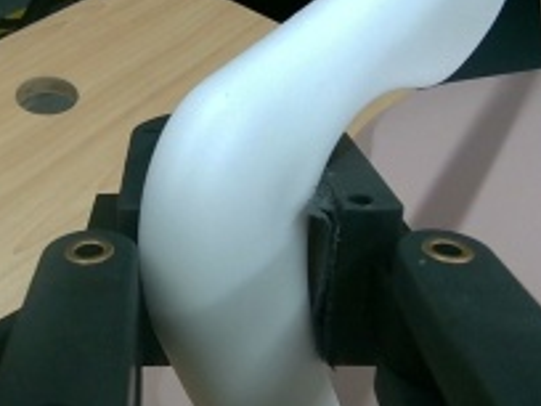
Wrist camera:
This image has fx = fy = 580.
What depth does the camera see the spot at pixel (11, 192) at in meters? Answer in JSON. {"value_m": 0.373}
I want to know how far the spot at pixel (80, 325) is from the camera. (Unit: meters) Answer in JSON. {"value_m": 0.063}
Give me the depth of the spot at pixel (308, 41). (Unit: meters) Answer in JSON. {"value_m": 0.094}
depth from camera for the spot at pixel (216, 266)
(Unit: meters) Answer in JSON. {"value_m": 0.084}
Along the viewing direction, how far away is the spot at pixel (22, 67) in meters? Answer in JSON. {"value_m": 0.460}
